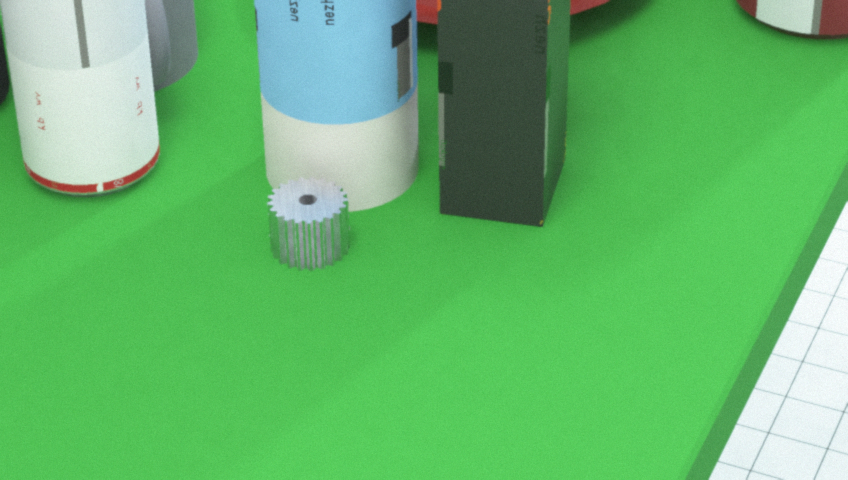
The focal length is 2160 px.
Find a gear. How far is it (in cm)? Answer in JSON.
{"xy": [309, 223], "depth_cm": 78.2}
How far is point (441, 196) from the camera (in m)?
0.817
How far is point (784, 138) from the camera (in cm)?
86.2
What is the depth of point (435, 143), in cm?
86.2
